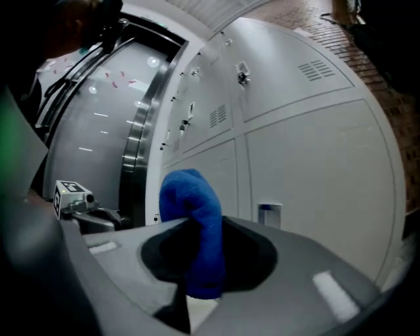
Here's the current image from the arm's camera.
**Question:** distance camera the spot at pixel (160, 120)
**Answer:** Close to 69.8cm.

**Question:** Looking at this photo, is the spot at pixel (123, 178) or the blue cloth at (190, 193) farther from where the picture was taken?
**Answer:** The spot at pixel (123, 178) is deeper.

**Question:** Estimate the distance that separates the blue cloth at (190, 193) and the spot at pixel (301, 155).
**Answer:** I get 17.6cm.

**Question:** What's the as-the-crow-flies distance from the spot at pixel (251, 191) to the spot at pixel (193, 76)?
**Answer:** It comes to 82.1cm.

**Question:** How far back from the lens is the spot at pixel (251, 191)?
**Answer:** Roughly 18.4cm.

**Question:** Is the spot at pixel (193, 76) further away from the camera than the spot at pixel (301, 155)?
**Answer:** yes

